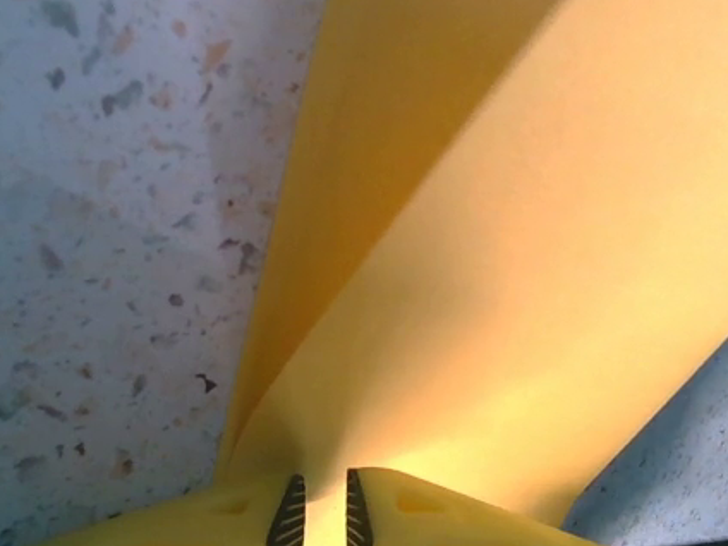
<question>The paper at (515,236) is how far from the camera (centimeters)? Round it. Say it as you would aloud.</question>
<answer>Ten centimetres.</answer>
<question>Pixel (28,115) is how far from the camera (centimeters)? Round it. Say it as you would aloud.</question>
<answer>Five centimetres.</answer>
<question>Pixel (145,229) is how far from the camera (centimeters)? Round it. Say it as you would aloud.</question>
<answer>Six centimetres.</answer>
